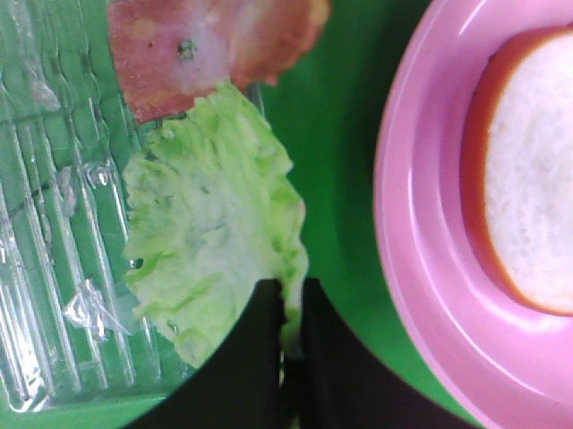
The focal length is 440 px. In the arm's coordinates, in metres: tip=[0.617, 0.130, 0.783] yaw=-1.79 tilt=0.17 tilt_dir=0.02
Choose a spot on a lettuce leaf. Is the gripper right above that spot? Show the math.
Lettuce leaf: at (207, 224)
Where the gripper would land: (287, 251)
Error right in the picture: about -0.025 m
Error up in the picture: about 0.017 m
Picture right, in the arm's axes = (cos(yaw), sin(yaw)) = (cos(-1.79), sin(-1.79)) = (-0.217, -0.976)
Picture up, in the arm's axes = (-sin(yaw), cos(yaw)) = (0.976, -0.217)
Move = error right * picture right + error up * picture up = -0.025 * (-0.217, -0.976) + 0.017 * (0.976, -0.217) = (0.022, 0.021) m
New position = tip + move = (0.617, 0.130) + (0.022, 0.021) = (0.639, 0.151) m
Distance to move = sqrt(0.022^2 + 0.021^2) = 0.030 m
Lined up (within 0.02 m)? 0.030 >= 0.02, so no
